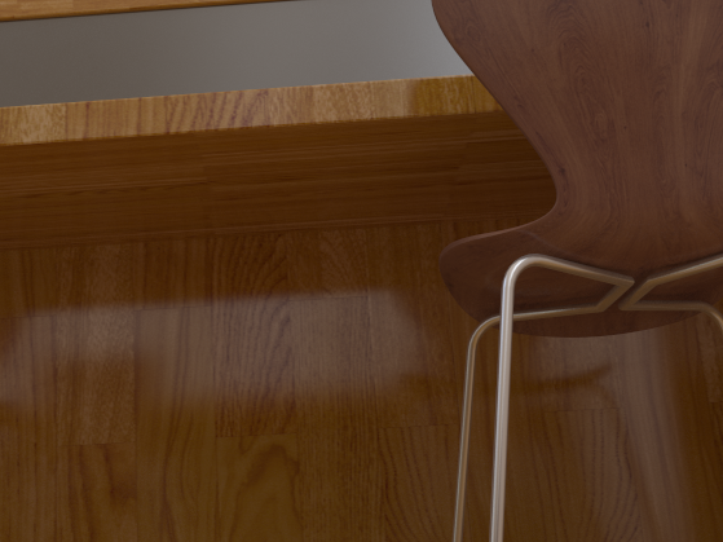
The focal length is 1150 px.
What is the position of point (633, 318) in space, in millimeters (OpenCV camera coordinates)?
(325, 57, 1424)

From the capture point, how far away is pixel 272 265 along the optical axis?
5.67ft

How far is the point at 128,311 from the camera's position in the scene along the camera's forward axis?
5.59 ft

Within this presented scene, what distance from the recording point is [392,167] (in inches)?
58.0

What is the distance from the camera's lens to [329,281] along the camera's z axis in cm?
172

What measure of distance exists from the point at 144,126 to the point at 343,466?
24.2 inches

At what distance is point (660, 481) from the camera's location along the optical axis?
1667 mm

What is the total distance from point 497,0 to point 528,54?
64 millimetres

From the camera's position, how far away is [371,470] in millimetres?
1660

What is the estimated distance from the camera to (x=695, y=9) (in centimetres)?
116

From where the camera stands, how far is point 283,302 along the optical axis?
67.5 inches

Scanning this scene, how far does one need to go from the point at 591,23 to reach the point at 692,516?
807 mm

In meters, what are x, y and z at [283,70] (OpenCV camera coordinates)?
(-0.13, -0.33, 1.85)

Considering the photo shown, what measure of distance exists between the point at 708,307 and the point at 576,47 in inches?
16.2

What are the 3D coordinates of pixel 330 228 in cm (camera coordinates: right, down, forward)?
(-5, -6, 173)

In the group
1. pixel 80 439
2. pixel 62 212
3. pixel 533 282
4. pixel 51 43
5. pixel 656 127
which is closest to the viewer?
pixel 656 127

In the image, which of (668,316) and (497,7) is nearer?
(497,7)

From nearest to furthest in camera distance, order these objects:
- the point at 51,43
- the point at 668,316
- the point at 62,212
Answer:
the point at 668,316 → the point at 62,212 → the point at 51,43

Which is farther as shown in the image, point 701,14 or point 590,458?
point 590,458

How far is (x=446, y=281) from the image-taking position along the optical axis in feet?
4.42

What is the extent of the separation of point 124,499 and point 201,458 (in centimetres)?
12

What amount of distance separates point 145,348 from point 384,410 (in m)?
0.36

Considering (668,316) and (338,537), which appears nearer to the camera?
(668,316)
